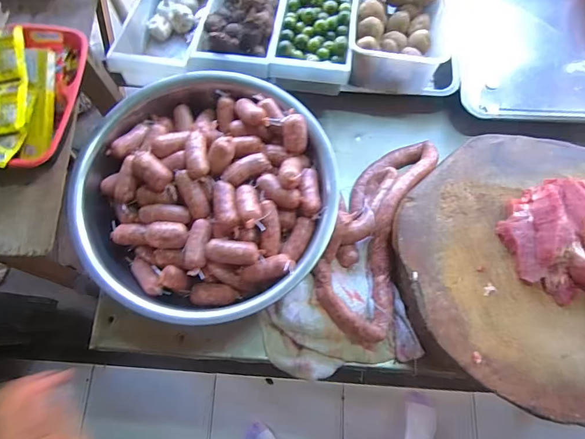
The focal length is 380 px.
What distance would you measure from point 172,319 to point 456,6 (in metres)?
0.817

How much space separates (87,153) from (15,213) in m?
0.125

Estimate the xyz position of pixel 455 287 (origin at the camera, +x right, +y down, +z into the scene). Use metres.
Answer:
(0.221, 0.093, 0.537)

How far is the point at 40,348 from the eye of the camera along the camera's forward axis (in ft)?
4.116

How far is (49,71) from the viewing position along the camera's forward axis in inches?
19.33

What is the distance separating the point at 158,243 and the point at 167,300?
84 millimetres

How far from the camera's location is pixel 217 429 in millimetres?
1126

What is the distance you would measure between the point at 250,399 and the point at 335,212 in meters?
0.862

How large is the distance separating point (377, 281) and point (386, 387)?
0.738 metres

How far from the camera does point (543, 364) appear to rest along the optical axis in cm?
51.0

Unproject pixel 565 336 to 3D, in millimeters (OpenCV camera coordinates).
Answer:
(352, 152, 519)

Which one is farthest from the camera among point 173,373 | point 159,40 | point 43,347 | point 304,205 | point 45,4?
point 43,347

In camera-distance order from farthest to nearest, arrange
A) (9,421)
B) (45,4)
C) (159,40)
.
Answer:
(159,40), (45,4), (9,421)

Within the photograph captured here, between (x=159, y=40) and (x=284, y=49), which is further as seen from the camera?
(x=159, y=40)

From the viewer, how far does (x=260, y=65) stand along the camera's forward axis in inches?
23.90

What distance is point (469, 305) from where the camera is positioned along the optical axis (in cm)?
53.1

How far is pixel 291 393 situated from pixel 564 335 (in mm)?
839

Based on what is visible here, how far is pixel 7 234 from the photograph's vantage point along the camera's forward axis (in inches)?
18.96

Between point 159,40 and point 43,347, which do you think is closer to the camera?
point 159,40

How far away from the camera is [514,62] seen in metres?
0.779

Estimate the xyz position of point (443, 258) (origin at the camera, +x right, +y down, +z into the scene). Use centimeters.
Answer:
(21.0, 5.4, 55.0)

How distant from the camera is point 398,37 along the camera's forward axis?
70.6 centimetres

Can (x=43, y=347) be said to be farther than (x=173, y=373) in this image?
Yes
